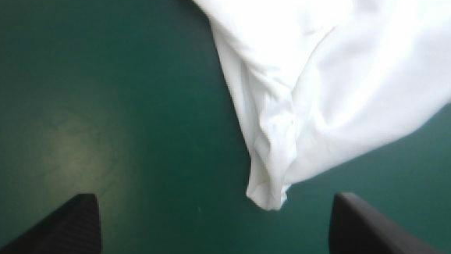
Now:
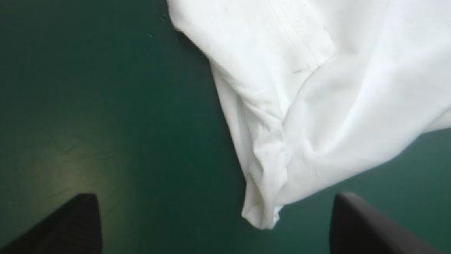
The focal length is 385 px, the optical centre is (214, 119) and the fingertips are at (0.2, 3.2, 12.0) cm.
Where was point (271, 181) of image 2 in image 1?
[279, 157]
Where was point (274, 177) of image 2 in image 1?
[282, 153]
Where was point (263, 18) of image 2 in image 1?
out of view
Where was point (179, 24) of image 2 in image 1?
out of view
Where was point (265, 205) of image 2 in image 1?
[272, 184]
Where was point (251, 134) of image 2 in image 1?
[257, 104]
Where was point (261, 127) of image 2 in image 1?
[267, 96]
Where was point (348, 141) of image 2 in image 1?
[364, 113]
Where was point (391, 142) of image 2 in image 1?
[412, 114]
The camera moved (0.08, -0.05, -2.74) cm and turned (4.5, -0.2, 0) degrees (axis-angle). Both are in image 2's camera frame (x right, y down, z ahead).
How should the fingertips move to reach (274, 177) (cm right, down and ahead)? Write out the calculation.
Same point in image 1: (282, 153)
Lens distortion: small
With the camera's turn undone = (282, 153) rotated by (-4.5, 0.2, 0) degrees = (284, 184)
Shift in x = 284 - 274 = 10 px
Pixels from centre = 284 - 214 = 70 px
Depth = (focal length * move right - pixels from centre * move ahead) / shift = (385 * 0.08 - 70 * (-2.74)) / 10 = (30.8 - (-191.8)) / 10 = 222.6 / 10 = 22.3 cm
Right of the camera = (x - centre x) * depth / focal length = (274 - 214) * 22.3 / 385 = 3.5 cm
Down from the camera = (y - centre y) * depth / focal length = (177 - 119) * 22.3 / 385 = 3.4 cm
From the fingertips = (right, down, depth) - fingertips = (3.5, 3.4, 22.3) - (0.2, 3.2, 12.0) = (3.3, 0.2, 10.3) cm
Would closing now pinch that exact spot? no
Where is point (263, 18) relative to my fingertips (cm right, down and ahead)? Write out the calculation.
Same point in image 1: out of view, so can't triangulate
Depth ≈ 25.7 cm
Right of the camera = (x - centre x) * depth / focal length = (263 - 214) * 25.7 / 385 = 3.3 cm
Down from the camera = (y - centre y) * depth / focal length = (18 - 119) * 25.7 / 385 = -6.7 cm
From the fingertips = (right, down, depth) - fingertips = (3.3, -6.7, 25.7) - (0.2, 3.2, 12.0) = (3.1, -9.9, 13.7) cm
Would closing now pinch that exact spot? no
